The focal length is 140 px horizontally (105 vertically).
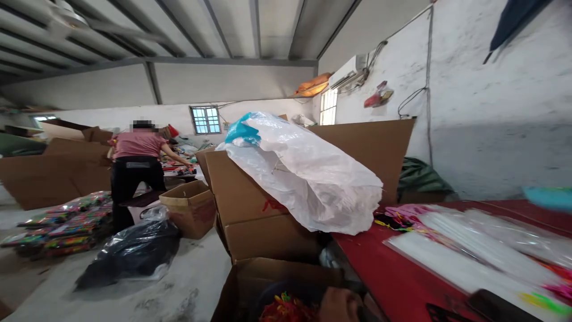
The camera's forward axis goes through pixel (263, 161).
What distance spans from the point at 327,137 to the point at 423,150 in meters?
1.37

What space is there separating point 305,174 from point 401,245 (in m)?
0.58

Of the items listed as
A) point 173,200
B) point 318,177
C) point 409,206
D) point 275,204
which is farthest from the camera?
point 173,200

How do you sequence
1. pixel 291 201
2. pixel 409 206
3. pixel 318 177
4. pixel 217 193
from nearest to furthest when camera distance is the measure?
pixel 318 177, pixel 291 201, pixel 217 193, pixel 409 206

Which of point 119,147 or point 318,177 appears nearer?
point 318,177

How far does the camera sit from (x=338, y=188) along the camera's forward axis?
370mm

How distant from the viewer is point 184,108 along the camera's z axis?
3.67 m

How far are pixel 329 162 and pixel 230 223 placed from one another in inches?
24.07

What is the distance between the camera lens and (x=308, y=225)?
470 mm

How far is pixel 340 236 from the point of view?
567 millimetres

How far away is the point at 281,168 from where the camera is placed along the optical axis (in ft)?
1.23

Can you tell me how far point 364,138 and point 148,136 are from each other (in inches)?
66.80

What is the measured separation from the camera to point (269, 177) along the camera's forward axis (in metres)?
0.45

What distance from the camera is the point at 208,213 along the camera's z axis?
1.41 meters

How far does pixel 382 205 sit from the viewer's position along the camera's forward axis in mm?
794

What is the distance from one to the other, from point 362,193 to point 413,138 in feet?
5.59

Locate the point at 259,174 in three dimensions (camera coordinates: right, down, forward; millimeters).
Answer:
(-14, 57, 455)

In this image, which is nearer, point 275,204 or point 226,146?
point 226,146

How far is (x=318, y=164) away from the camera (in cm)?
24.3

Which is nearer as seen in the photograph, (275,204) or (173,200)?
(275,204)

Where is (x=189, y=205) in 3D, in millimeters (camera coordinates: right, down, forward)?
(-582, 462, 1114)

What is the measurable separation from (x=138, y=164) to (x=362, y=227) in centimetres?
162.1

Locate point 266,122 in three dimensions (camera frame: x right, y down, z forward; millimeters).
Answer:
(5, -118, 323)
